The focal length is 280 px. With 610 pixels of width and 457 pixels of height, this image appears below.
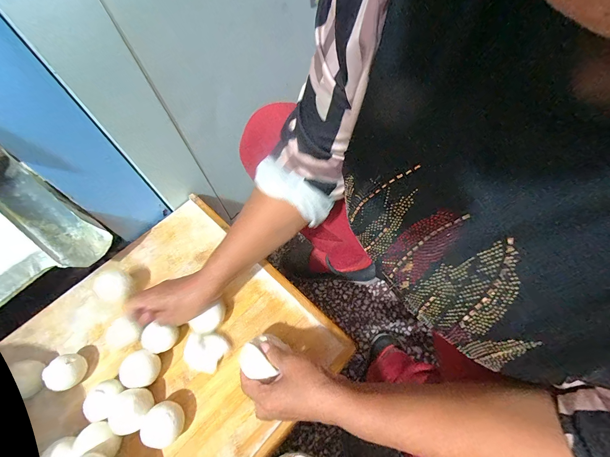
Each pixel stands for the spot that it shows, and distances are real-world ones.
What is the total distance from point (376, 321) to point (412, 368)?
0.639ft

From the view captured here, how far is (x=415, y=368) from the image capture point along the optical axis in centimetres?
44.6

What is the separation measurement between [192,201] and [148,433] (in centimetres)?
38.0

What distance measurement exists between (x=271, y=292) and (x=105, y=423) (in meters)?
0.27

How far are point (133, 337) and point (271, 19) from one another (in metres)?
0.67

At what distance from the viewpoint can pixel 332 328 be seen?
40.8 cm

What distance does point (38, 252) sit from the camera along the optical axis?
0.44 m

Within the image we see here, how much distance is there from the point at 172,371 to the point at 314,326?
21.7 centimetres

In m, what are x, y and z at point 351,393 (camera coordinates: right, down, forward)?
(0.046, 0.162, 0.271)

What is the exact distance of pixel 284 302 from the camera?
1.438 ft

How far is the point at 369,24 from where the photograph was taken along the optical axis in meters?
0.17

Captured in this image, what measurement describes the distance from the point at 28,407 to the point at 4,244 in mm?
245

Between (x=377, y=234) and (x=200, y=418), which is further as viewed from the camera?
(x=200, y=418)

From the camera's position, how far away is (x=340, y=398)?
0.876 ft

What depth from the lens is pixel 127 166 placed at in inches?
18.62

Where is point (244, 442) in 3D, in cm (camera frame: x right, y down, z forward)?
(-7.6, 27.1, 35.0)

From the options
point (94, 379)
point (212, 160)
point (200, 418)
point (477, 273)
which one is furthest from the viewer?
point (212, 160)

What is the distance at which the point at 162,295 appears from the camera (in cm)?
36.9

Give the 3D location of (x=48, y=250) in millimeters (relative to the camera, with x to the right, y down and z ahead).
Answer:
(-409, 34, 440)

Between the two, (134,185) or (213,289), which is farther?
(134,185)

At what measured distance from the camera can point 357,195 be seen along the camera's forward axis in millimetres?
256

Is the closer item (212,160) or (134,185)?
(134,185)

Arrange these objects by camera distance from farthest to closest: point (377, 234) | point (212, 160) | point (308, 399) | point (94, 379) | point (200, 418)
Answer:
point (212, 160) > point (94, 379) > point (200, 418) > point (308, 399) > point (377, 234)
